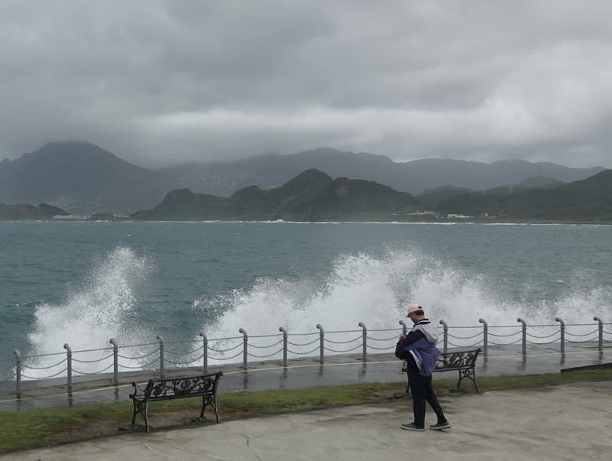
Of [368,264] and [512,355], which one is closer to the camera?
[512,355]

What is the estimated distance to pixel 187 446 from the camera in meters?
9.39

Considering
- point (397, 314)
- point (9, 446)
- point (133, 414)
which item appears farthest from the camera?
point (397, 314)

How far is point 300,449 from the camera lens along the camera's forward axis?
30.2ft

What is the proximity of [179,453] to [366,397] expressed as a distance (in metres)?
5.05

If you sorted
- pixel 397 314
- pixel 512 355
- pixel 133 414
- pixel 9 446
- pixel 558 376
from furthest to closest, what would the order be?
pixel 397 314
pixel 512 355
pixel 558 376
pixel 133 414
pixel 9 446

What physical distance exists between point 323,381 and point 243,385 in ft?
6.57

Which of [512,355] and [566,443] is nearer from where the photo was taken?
[566,443]

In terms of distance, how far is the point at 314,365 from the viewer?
1803 cm

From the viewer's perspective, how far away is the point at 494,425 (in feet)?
34.8

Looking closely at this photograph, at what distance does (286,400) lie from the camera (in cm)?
1265

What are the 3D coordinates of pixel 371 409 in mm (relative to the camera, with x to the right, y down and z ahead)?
(1230, 3365, 11953)

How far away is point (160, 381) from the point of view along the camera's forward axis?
10.8 metres

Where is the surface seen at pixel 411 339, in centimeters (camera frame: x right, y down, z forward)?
(166, 172, 1006)

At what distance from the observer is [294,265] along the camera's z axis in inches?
3022

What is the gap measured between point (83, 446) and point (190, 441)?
5.15 feet

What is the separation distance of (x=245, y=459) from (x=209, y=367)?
380 inches

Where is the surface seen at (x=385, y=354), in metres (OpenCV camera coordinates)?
(2.49, 3.90, 20.02)

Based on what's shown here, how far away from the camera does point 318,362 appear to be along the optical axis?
1844cm

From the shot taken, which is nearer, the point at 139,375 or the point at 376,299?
the point at 139,375

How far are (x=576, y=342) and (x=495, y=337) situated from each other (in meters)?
7.25

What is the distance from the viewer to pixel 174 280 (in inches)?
2408

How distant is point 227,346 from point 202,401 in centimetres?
1542
